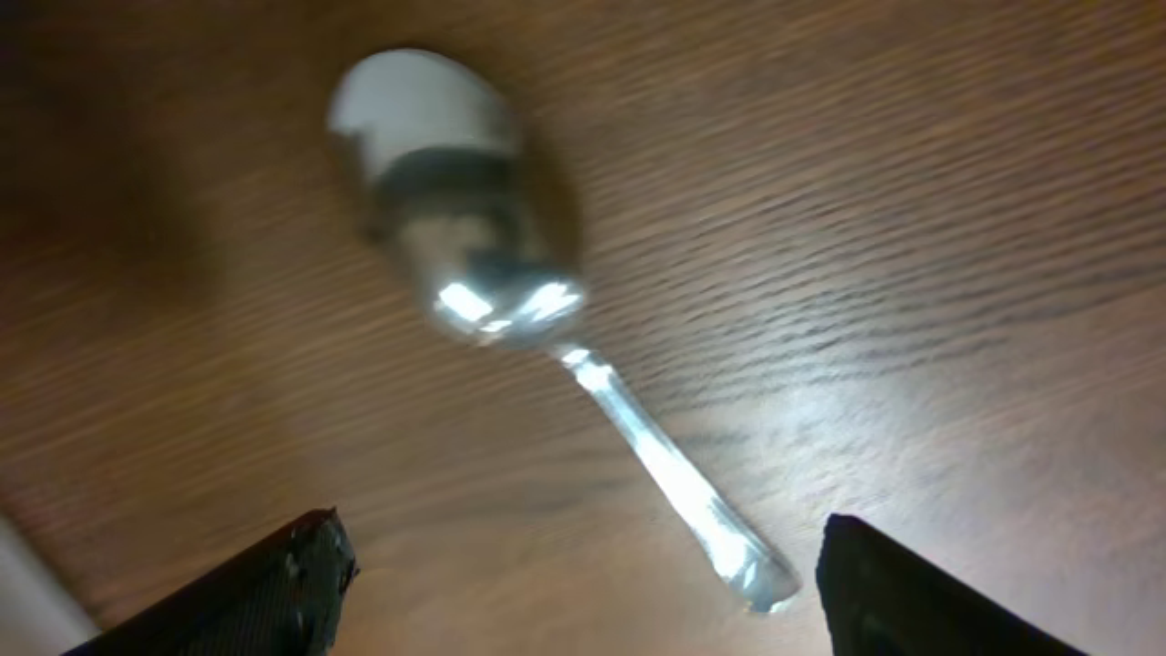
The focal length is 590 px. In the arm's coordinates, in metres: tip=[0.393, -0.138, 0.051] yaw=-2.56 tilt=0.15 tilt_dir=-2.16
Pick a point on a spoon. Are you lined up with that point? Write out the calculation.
Spoon: at (423, 124)
Where the gripper would land: (545, 381)
Gap right in the image ≈ -0.024 m
Gap up in the image ≈ 0.061 m
Image right, in the arm's axes = (cos(yaw), sin(yaw)) = (cos(-2.56), sin(-2.56)) = (-0.836, -0.549)
Image up, in the arm's axes = (-sin(yaw), cos(yaw)) = (0.549, -0.836)
Move = gap right · image right + gap up · image up = -0.024 · (-0.836, -0.549) + 0.061 · (0.549, -0.836) = (0.054, -0.038) m
Goal = tip + move = (0.393, -0.138) + (0.054, -0.038) = (0.447, -0.176) m
Length of the move = √(0.054² + (-0.038)²) = 0.066 m
Lined up (within 0.02 m)? 0.066 ≥ 0.02, so no
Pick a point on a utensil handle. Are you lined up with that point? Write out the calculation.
Utensil handle: at (751, 565)
Where the gripper would land: (545, 381)
Gap right in the image ≈ 0.064 m
Gap up in the image ≈ -0.068 m
Image right, in the arm's axes = (cos(yaw), sin(yaw)) = (cos(-2.56), sin(-2.56)) = (-0.836, -0.549)
Image up, in the arm's axes = (-sin(yaw), cos(yaw)) = (0.549, -0.836)
Move = gap right · image right + gap up · image up = 0.064 · (-0.836, -0.549) + (-0.068) · (0.549, -0.836) = (-0.091, 0.022) m
Goal = tip + move = (0.393, -0.138) + (-0.091, 0.022) = (0.302, -0.116) m
Length of the move = √((-0.091)² + 0.022²) = 0.094 m
Lined up (within 0.02 m)? 0.094 ≥ 0.02, so no
